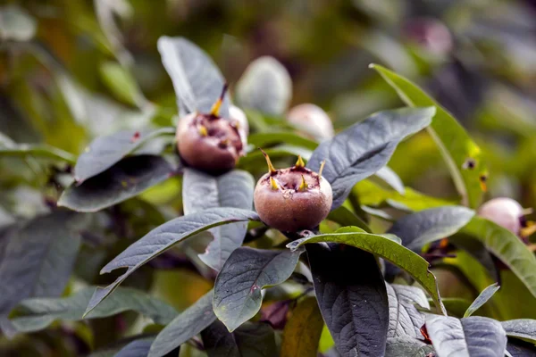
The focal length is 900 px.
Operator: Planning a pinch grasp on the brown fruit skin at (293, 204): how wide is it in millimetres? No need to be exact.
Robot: 33 millimetres.
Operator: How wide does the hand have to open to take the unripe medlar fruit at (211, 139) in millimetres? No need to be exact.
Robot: 31 millimetres.
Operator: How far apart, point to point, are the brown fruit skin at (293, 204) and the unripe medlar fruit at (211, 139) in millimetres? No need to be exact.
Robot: 84 millimetres.
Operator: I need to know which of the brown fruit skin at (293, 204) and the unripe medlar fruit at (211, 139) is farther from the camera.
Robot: The unripe medlar fruit.
